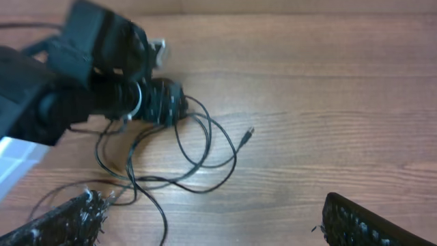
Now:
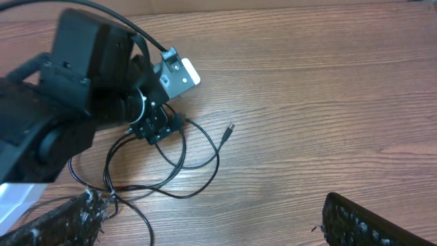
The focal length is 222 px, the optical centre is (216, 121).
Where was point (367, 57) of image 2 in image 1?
[395, 69]
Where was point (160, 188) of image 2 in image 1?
[177, 181]
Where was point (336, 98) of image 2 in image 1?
[360, 109]
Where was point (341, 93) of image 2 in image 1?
[365, 104]
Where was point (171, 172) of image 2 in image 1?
[189, 168]
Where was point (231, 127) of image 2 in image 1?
[251, 130]
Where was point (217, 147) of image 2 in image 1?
[235, 148]
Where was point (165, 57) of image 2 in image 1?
moved
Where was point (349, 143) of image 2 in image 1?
[370, 155]
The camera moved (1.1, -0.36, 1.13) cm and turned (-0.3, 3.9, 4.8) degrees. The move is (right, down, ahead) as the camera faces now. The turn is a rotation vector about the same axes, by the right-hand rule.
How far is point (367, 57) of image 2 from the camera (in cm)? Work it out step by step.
Match in image 1: (395, 69)
Lens distortion: small
Corrected for the turn = (395, 69) rotated by (0.3, -3.9, -4.8) degrees = (367, 57)
Parallax in x = 367 − 367 = 0 px, too small to triangulate
Depth by eye ≈ 53.6 cm
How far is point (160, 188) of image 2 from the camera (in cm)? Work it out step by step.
Match in image 1: (177, 181)
Lens distortion: small
Corrected for the turn = (177, 181) rotated by (0.3, -3.9, -4.8) degrees = (167, 184)
Parallax in x = 167 − 160 = 7 px, too small to triangulate
Depth by eye ≈ 44.3 cm
